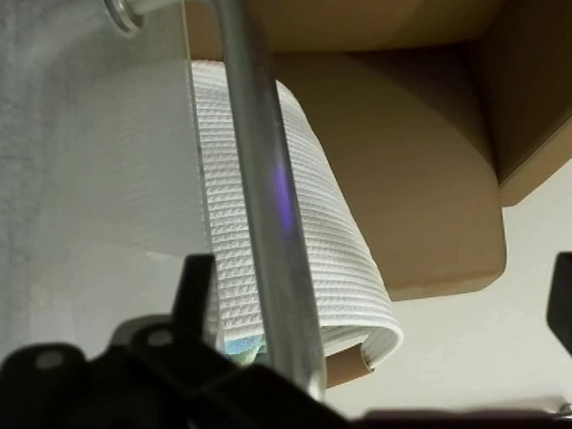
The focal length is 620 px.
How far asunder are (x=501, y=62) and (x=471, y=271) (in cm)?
36.9

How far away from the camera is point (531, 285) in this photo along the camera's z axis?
3.998ft

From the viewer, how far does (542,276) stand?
123.0 centimetres

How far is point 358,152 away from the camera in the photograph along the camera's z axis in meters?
1.083

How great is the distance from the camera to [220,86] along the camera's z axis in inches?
27.28

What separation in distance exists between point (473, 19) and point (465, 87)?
131 millimetres

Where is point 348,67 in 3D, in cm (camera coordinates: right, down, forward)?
(11.5, -27.1, 114.8)

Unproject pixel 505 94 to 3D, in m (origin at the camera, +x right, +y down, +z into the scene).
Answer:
(0.381, -0.209, 1.086)

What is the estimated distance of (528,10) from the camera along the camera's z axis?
101.3 cm

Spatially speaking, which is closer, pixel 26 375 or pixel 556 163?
pixel 26 375

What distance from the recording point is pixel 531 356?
116.3 centimetres

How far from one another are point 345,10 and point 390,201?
32.7 centimetres

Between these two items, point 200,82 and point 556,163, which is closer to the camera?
point 200,82

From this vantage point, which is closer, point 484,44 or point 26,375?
point 26,375

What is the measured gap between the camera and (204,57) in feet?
2.305

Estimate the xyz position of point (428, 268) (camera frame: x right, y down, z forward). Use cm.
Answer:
(24.0, 9.1, 105.2)

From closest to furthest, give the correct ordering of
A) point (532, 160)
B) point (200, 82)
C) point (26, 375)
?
1. point (26, 375)
2. point (200, 82)
3. point (532, 160)

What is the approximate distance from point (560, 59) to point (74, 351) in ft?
3.258

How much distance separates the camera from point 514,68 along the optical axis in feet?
3.465

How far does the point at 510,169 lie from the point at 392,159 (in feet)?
0.671

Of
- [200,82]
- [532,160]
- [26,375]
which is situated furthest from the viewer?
[532,160]

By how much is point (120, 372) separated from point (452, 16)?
1.073 metres

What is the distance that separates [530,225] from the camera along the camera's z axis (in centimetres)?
126.9
